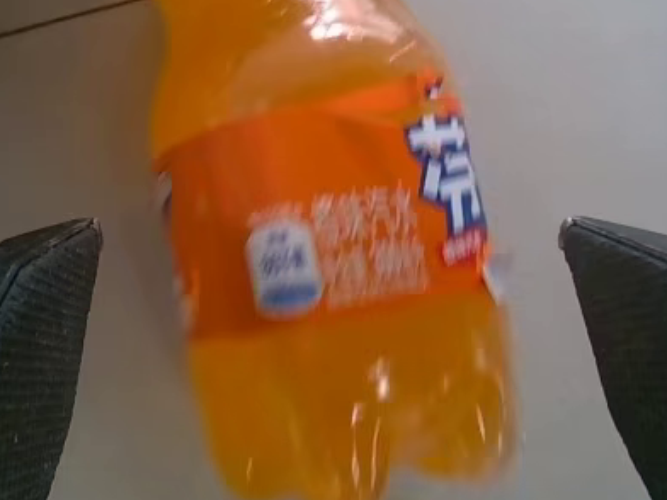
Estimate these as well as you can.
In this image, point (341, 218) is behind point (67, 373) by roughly 1.1 inches.
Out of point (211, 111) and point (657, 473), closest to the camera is point (657, 473).
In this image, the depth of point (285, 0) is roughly 4.5 inches.
